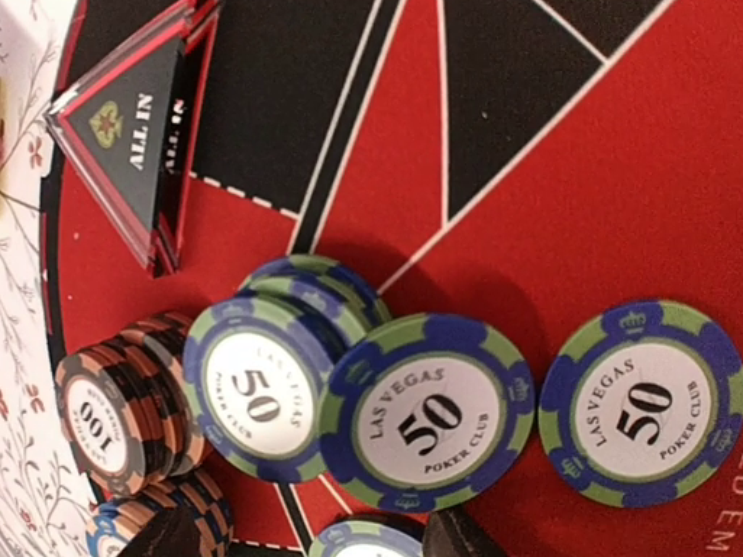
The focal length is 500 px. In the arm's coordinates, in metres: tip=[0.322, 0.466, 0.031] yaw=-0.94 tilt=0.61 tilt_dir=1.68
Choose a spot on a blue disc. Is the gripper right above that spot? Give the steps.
Blue disc: at (643, 395)
Spot straight below the gripper: (344, 490)
Offset right in the image: about 0.060 m
Offset up in the image: about 0.033 m
Image right, in the arm's axes = (cos(yaw), sin(yaw)) = (cos(-0.94), sin(-0.94)) = (0.590, -0.808)
Image up, in the arm's axes = (-sin(yaw), cos(yaw)) = (0.808, 0.590)
Move = offset right * image right + offset up * image up = 0.060 * (0.590, -0.808) + 0.033 * (0.808, 0.590) = (0.062, -0.029) m
Goal = tip + move = (0.322, 0.466) + (0.062, -0.029) = (0.384, 0.437) m
Length of the move = sqrt(0.062^2 + (-0.029)^2) = 0.068 m
Lined up (within 0.02 m)? 0.068 >= 0.02, so no
